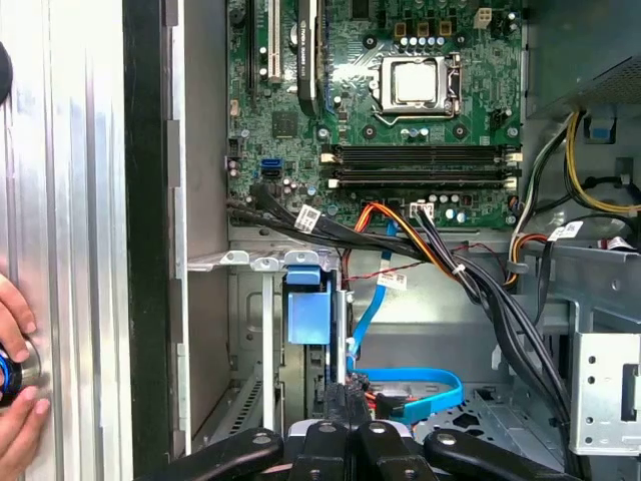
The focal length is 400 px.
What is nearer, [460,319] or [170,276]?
[170,276]

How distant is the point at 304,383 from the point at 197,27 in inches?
9.76

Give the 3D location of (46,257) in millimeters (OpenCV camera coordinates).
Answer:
(-257, 10, 370)

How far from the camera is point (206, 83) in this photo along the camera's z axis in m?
0.292

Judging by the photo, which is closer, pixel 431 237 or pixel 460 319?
pixel 431 237

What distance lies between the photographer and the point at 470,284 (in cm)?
27.8

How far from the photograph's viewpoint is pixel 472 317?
0.354 meters

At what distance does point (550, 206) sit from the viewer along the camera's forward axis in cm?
33.4

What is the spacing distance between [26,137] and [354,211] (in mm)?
312

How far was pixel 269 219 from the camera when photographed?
0.283 metres

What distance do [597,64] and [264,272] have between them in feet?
0.777

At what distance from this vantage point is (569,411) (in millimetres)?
221

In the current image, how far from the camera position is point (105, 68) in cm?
35.9

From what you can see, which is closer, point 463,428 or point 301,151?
point 463,428

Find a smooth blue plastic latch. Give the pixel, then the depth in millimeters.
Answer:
(303, 307), 201 millimeters

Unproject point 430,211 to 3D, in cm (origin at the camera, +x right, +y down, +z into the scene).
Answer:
(8.7, -2.7, 31.1)

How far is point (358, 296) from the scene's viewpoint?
0.355m

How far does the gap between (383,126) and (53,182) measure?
30.6 cm
